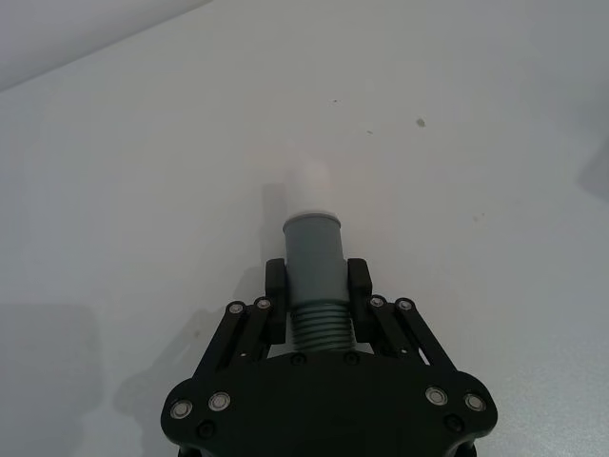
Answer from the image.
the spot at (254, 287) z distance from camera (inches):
7
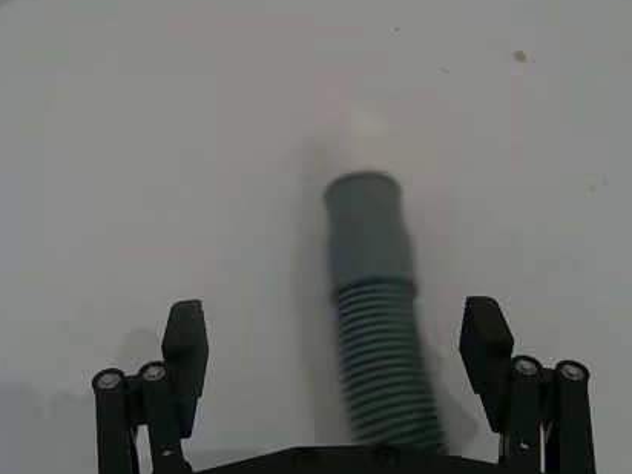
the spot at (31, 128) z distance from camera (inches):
10
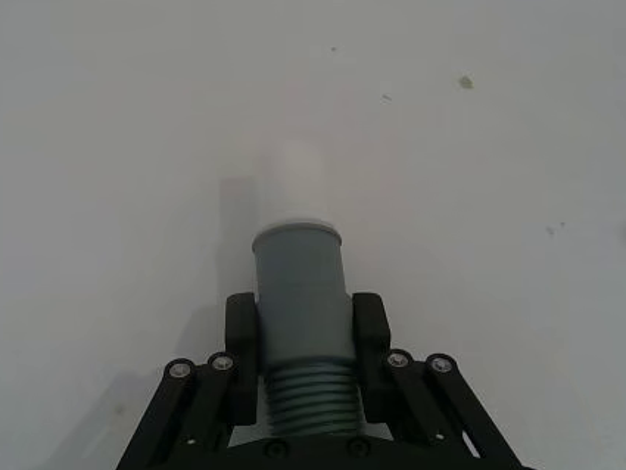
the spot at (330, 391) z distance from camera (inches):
6
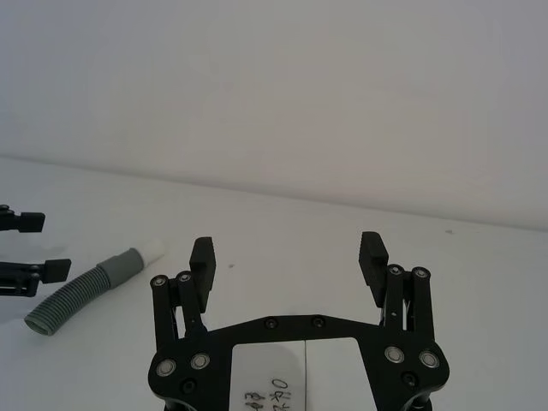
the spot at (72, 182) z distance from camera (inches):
19
